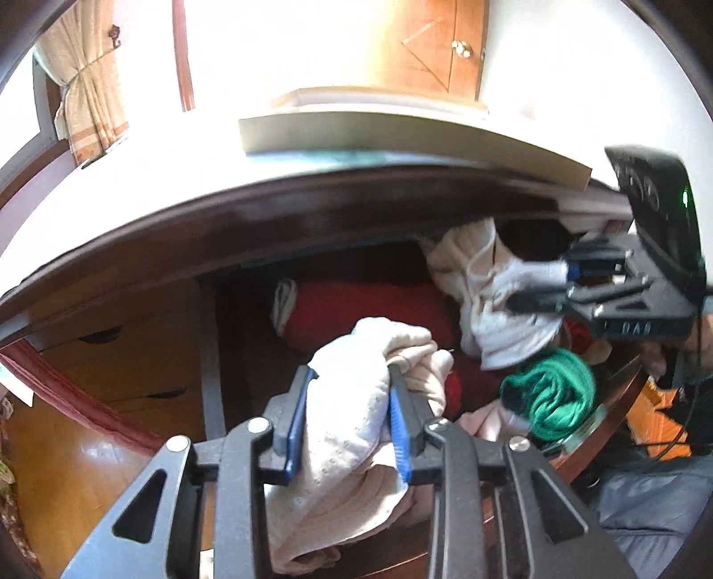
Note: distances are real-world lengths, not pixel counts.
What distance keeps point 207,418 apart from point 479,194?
240mm

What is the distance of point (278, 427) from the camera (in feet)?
0.25

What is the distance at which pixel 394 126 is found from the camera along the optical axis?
0.496ft

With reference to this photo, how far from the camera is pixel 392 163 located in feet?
0.50

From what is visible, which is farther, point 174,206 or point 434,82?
point 434,82

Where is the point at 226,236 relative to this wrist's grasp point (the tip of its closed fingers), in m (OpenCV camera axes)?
(-0.074, -0.076, 0.021)

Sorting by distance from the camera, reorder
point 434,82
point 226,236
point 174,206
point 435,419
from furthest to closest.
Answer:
point 434,82 > point 226,236 > point 174,206 > point 435,419

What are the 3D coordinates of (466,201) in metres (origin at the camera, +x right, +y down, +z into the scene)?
(0.092, -0.080, 0.188)

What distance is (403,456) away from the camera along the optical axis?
0.07 m

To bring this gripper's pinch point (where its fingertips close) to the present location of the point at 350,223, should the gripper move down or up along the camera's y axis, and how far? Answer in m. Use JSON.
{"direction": "up", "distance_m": 0.089}

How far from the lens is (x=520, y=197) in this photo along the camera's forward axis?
0.636 ft

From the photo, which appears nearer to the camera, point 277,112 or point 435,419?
point 435,419

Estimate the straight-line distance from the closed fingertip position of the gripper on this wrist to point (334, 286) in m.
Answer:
0.11

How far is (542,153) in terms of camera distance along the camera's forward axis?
15.7 cm

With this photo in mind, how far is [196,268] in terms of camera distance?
16.1cm

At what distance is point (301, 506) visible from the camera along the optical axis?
0.07 meters

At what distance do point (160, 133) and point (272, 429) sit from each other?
1.523 ft

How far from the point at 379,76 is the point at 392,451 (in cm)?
131.5

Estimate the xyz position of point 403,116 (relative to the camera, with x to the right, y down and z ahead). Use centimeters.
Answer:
(3.7, -12.3, 14.5)

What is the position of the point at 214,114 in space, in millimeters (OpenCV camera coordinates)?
(-218, -310, 323)

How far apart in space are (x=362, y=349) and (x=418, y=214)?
123 millimetres

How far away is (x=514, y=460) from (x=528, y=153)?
8.63 inches

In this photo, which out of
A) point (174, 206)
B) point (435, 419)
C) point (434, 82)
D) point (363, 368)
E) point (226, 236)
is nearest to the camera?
point (435, 419)

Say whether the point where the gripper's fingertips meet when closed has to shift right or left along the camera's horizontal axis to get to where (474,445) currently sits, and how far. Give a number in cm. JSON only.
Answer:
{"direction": "right", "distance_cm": 3.8}

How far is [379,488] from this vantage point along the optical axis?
87mm

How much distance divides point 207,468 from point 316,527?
0.05 meters

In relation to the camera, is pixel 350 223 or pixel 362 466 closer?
pixel 362 466
